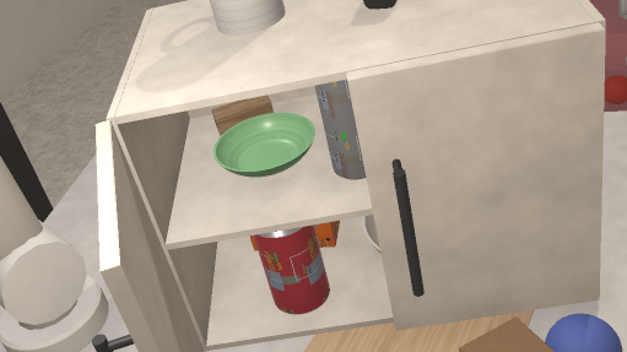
- What is the depth value of the bowl @ (264, 144)? [m]
- 0.860 meters.
- What depth would a depth sensor at the camera report for the spot at (80, 344)? [m]
- 0.874 meters.
- Can you estimate how far the spot at (80, 344) is from the bowl @ (264, 144)? [m]
- 0.319 meters.
- Tell me the distance between the camera and the spot at (355, 350). [m]
- 0.802 meters.
- distance camera the spot at (567, 194)
[m]
- 0.713 meters.
- Estimate the camera's range to the spot at (209, 326). [m]
- 0.860 meters.
